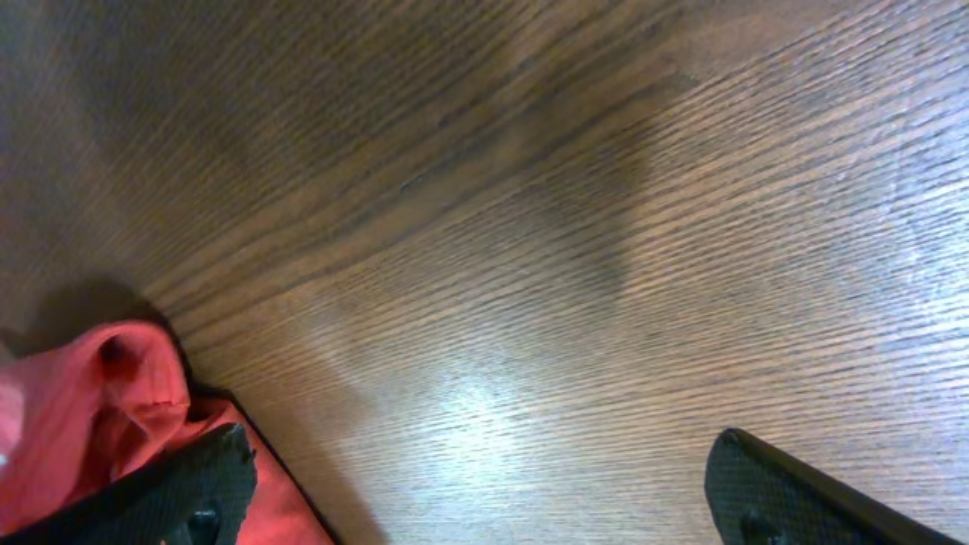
Is the red cloth at 93,394 at a distance of less than 40 cm from the tips of the gripper fingers? Yes or no?
yes
